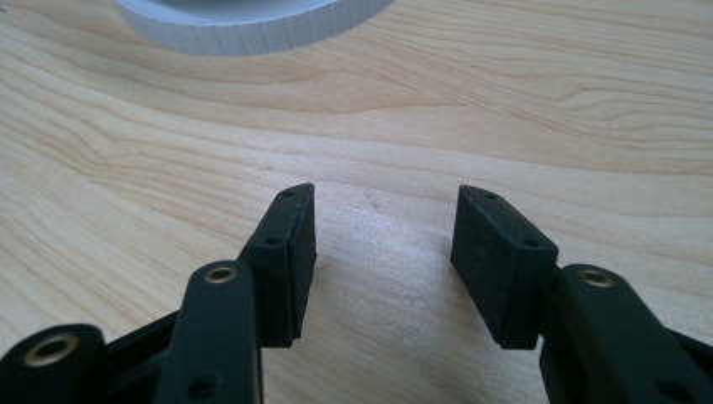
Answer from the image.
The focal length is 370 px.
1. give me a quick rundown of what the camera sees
A black two-finger gripper is open over a light wood-grain surface, with nothing between its fingers. Part of a pale round object with a ridged rim is cut off at the top of the frame, left of center.
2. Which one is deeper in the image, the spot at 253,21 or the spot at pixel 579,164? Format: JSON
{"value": "spot at 253,21"}
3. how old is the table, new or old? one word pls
Unknown
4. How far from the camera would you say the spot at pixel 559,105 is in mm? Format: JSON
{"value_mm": 138}
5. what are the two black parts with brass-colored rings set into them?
Robot gripper fingers
